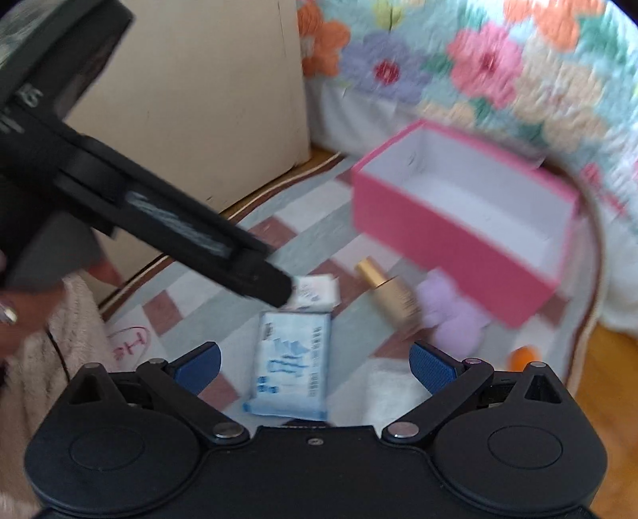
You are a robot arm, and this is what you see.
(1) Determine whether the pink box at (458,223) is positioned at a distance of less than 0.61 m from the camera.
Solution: Yes.
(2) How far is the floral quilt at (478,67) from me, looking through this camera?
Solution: Close to 0.338 m.
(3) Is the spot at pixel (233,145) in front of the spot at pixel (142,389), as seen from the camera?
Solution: No.
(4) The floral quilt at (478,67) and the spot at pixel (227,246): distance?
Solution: It's about 0.494 m.
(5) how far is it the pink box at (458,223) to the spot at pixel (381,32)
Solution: They're about 0.358 m apart.
